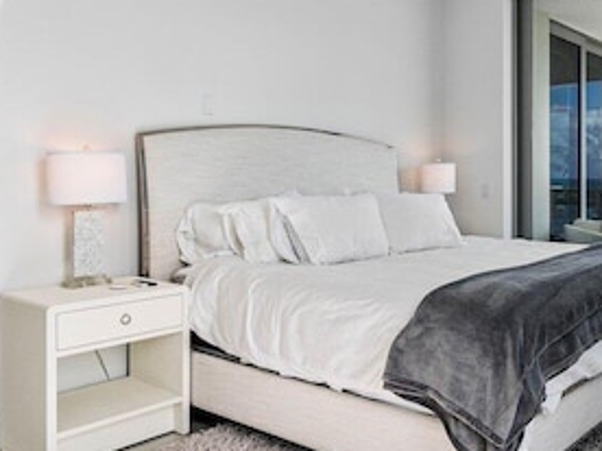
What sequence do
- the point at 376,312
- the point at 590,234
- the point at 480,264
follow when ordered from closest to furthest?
the point at 376,312, the point at 480,264, the point at 590,234

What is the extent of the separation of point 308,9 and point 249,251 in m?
1.84

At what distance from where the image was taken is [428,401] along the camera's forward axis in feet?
7.39

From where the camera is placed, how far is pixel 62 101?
3354mm

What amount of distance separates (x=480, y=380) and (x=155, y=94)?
2355mm

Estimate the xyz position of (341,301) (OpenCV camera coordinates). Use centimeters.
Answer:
(17, 29, 266)

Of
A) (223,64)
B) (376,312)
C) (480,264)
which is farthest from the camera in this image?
(223,64)

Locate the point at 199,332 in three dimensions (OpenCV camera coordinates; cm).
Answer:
(-43, 48, 330)

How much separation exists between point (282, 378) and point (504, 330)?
1089 mm

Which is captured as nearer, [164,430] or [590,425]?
[590,425]

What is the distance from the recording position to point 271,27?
13.9 feet

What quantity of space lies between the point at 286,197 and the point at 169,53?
0.97 meters

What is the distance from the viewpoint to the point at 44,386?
2.86 metres

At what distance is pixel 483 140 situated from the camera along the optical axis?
17.4 ft

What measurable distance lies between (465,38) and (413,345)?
3765 millimetres

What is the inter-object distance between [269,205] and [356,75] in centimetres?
165

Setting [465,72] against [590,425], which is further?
[465,72]

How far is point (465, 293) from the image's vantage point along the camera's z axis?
234cm

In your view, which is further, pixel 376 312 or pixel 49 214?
pixel 49 214

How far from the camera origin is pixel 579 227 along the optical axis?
4984 millimetres

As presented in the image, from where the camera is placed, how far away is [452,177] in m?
5.11

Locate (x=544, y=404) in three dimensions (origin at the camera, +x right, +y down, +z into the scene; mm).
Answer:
(823, 608, 2239)

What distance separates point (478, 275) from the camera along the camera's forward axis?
2652 millimetres
